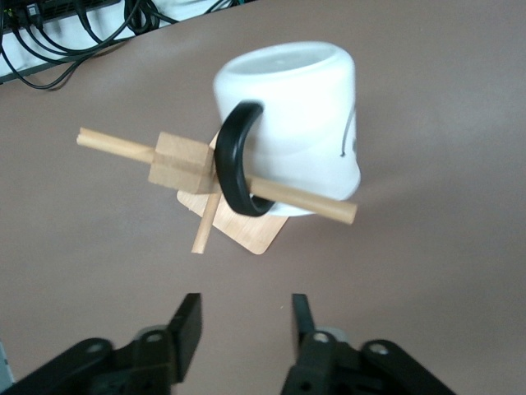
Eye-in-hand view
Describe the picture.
A white mug with a black handle hangs on a small wooden stand on a plain brownish-grey surface, with black gripper fingers in front and dark cables in a corner.
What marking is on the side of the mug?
A thin dark curved line
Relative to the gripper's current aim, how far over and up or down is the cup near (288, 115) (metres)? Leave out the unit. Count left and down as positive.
-0.022, -0.107
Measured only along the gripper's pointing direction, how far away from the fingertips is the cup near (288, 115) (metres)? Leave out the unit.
0.014
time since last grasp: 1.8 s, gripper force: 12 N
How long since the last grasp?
It has been 1.8 s since the last grasp.
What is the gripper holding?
The gripper isn't holding anything.
